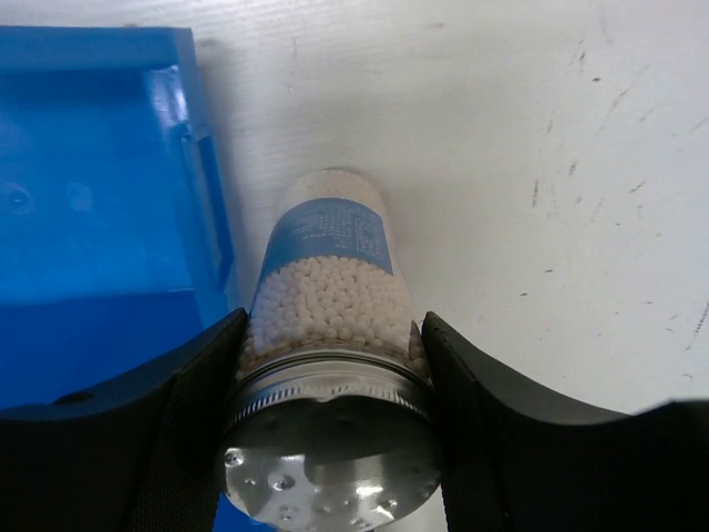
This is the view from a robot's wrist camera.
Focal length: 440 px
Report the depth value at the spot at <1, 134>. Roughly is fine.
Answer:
0.21 m
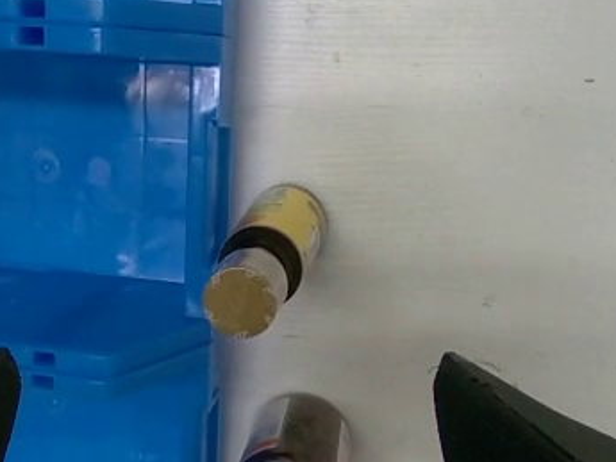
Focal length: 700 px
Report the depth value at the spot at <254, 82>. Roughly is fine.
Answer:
0.38 m
